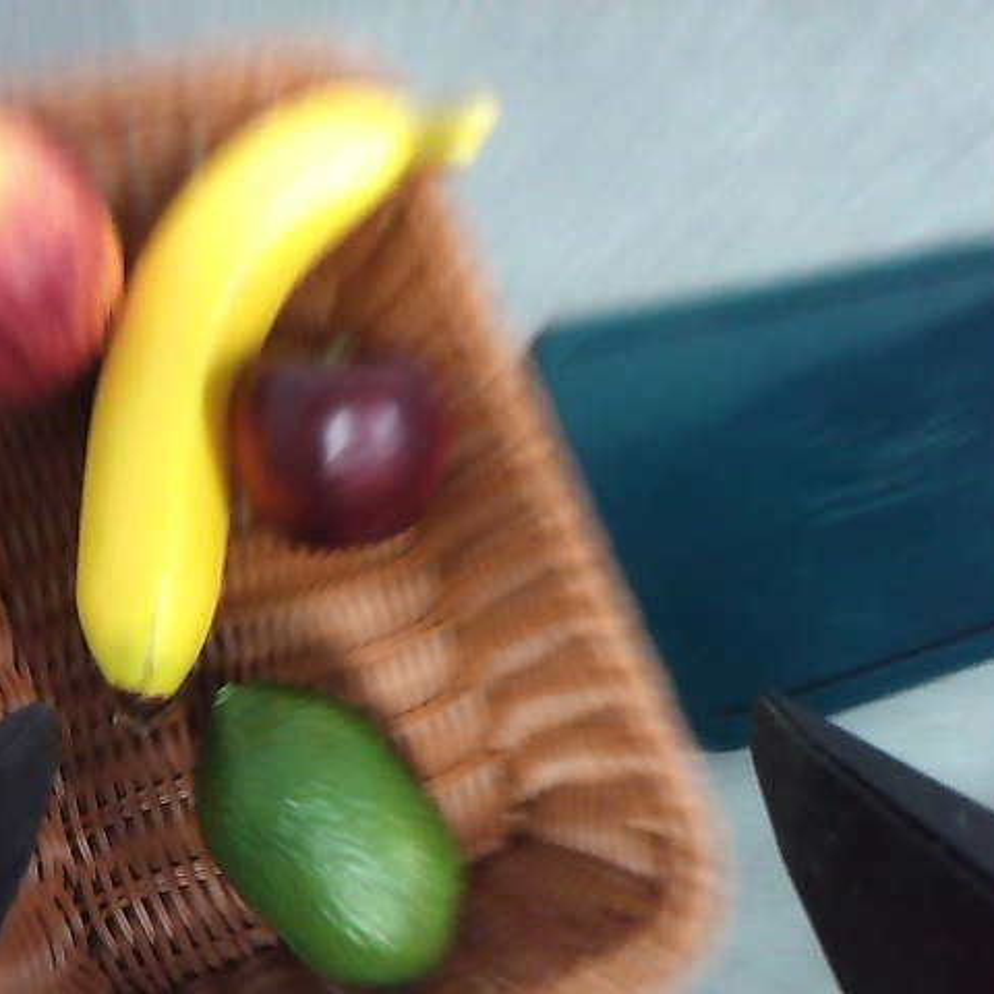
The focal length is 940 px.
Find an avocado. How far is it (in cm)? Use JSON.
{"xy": [326, 831], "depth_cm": 23.3}
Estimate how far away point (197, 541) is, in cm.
27.0
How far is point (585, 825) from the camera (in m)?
0.268
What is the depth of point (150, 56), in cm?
36.5
